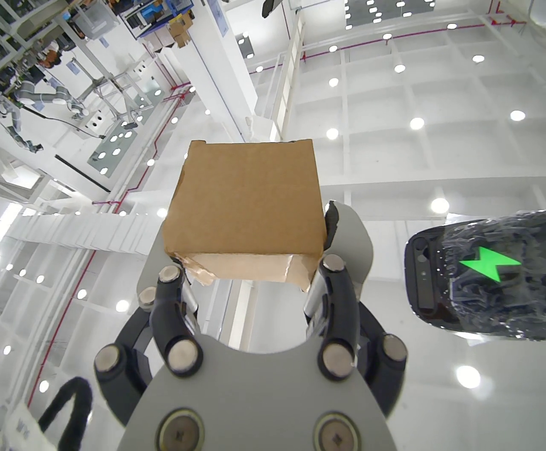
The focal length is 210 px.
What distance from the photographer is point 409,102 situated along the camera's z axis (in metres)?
4.26

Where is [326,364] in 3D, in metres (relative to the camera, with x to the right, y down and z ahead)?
(0.019, 0.042, 0.058)

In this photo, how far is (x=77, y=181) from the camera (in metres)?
4.80

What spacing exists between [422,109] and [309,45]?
4.46 m

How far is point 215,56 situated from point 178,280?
16.244 feet

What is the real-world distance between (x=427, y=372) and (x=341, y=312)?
4323 mm

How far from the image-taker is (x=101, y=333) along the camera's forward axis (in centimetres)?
400.4

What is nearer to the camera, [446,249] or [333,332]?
[333,332]

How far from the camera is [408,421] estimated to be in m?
2.69

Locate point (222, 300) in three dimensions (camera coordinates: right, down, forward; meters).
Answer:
(-0.677, 1.353, 3.481)

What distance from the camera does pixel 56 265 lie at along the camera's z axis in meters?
4.67

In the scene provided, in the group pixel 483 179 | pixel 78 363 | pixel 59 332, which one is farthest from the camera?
pixel 59 332

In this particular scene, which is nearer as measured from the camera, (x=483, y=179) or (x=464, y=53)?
(x=483, y=179)

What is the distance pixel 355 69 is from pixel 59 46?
641.1cm

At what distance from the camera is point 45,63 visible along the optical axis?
2953mm

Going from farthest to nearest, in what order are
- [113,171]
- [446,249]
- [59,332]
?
[113,171], [59,332], [446,249]

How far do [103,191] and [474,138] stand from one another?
836.2 cm

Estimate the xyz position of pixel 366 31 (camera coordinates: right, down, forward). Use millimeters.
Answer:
(3008, -5410, 5446)

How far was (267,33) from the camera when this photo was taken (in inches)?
219.80

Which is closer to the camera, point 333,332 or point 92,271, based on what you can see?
point 333,332

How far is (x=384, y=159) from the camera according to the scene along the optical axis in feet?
14.03

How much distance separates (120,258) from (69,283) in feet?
4.00

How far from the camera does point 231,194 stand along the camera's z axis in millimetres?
113
